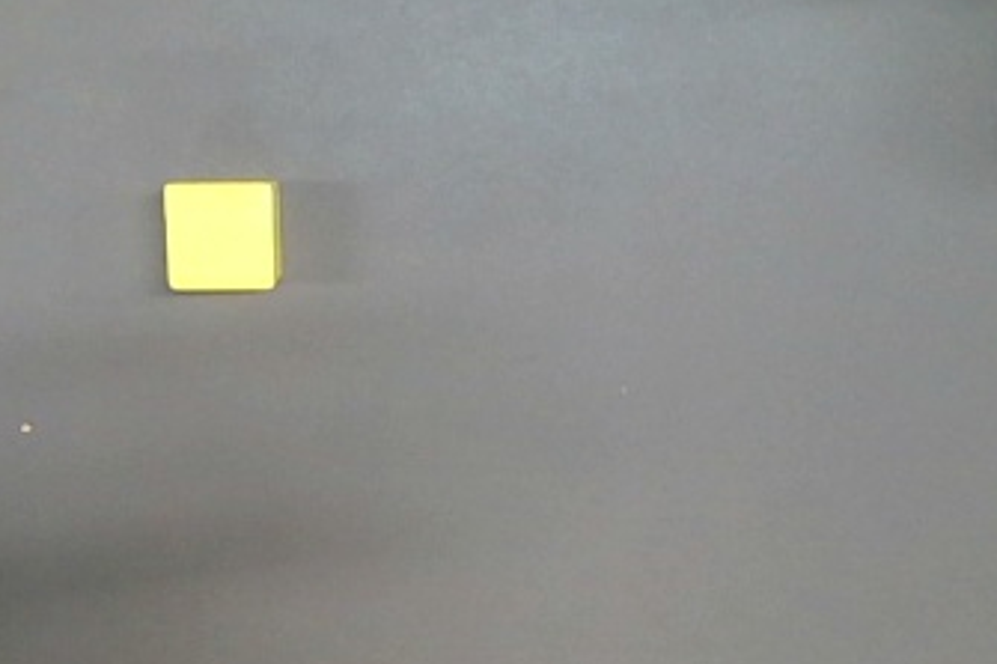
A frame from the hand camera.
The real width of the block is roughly 2.1 inches.
